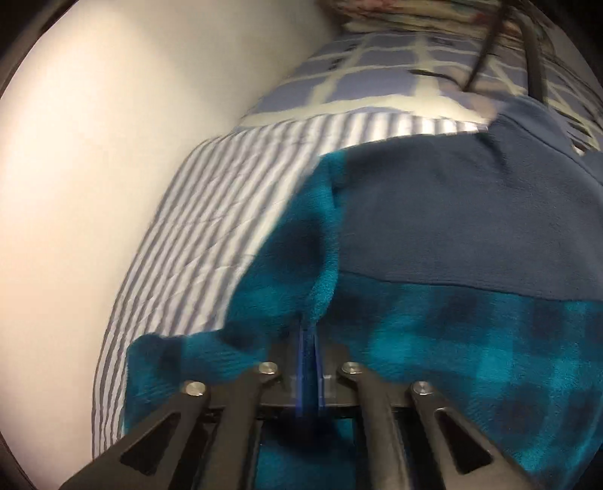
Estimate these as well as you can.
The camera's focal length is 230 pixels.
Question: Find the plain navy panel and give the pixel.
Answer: (x=471, y=226)

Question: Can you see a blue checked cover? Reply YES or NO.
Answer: YES

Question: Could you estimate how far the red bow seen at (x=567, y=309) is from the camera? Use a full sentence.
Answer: No red bow in view, so I can't say.

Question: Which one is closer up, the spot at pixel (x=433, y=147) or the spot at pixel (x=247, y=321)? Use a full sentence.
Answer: Out of the spot at pixel (x=433, y=147) and the spot at pixel (x=247, y=321), closest to the camera is the spot at pixel (x=247, y=321).

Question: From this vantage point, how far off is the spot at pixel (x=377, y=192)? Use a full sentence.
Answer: The distance from the camera to the spot at pixel (x=377, y=192) is 6.0 inches.

